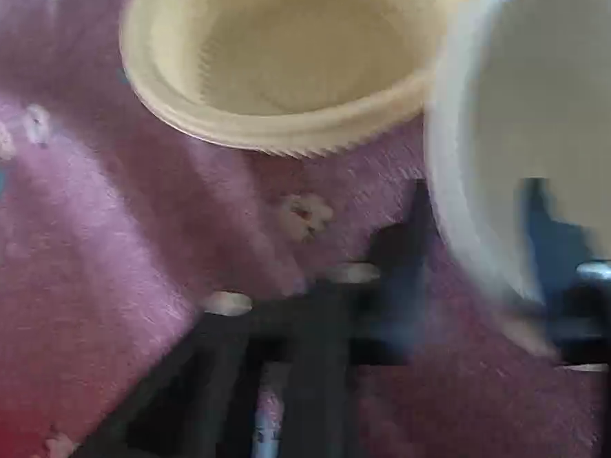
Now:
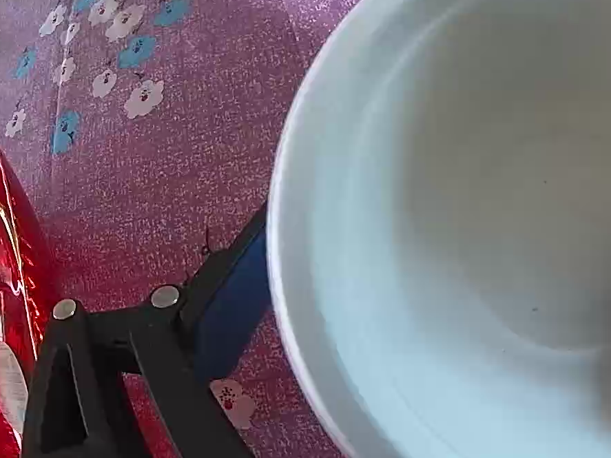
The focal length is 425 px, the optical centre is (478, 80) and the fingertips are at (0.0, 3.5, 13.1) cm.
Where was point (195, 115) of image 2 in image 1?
[22, 307]
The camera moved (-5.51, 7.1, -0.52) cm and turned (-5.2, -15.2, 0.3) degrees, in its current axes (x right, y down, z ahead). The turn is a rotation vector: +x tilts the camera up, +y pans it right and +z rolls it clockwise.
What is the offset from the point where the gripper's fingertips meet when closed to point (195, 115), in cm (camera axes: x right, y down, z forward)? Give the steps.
Match in image 1: (22, 307)
Lens distortion: too large to triangulate
Depth by eye ≈ 12.9 cm
Right of the camera ≈ -10.3 cm
Down from the camera ≈ 1.3 cm
Offset = (right, down, depth) - fingertips = (-10.3, 1.3, 12.9) - (0.0, 3.5, 13.1) = (-10.3, -2.2, -0.2) cm
Would the fingertips close on that exact spot? no
